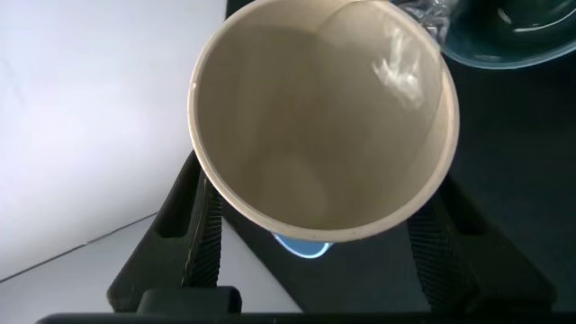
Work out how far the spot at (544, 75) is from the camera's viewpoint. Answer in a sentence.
Its depth is about 17.6 centimeters.
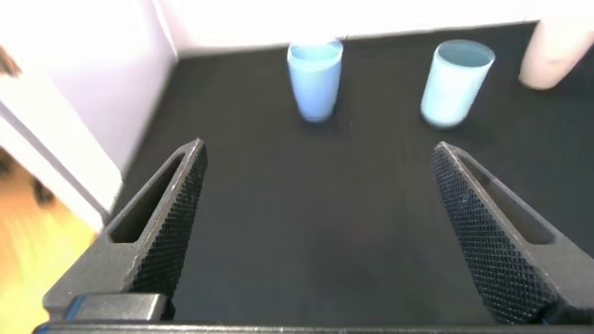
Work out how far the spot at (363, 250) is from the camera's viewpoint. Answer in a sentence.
Its depth is about 32.2 centimeters.
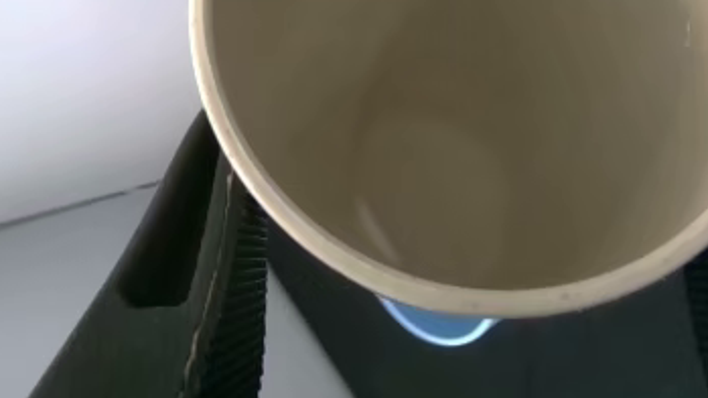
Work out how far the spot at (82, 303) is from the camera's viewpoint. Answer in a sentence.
Its depth is about 55.7 centimeters.
